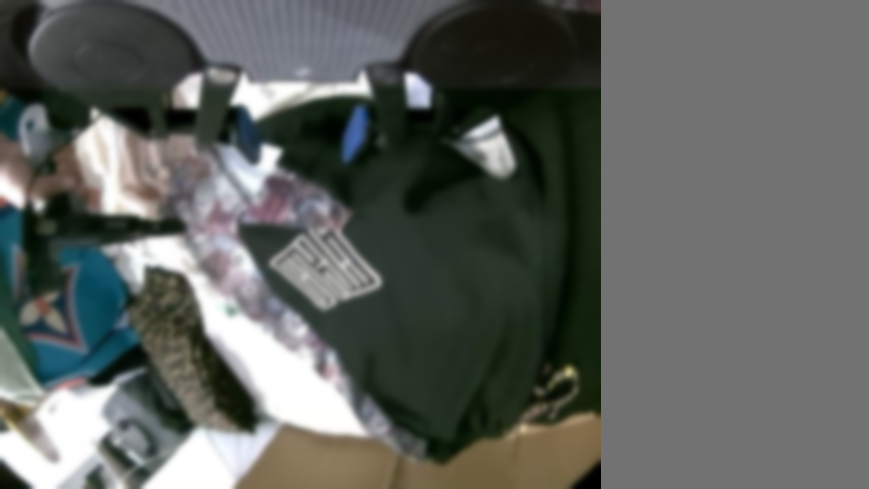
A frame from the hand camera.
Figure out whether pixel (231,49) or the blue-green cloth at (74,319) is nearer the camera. Pixel (231,49) is nearer the lens.
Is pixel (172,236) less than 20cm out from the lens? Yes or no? No.
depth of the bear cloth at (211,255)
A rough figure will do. Around 30cm.
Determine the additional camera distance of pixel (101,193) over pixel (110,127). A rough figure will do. Estimated 10cm.
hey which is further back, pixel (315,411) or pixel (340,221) Pixel (315,411) lies farther out.
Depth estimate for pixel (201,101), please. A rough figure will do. It's 7cm away.
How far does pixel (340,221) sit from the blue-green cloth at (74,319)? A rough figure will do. About 54cm, straight-line.
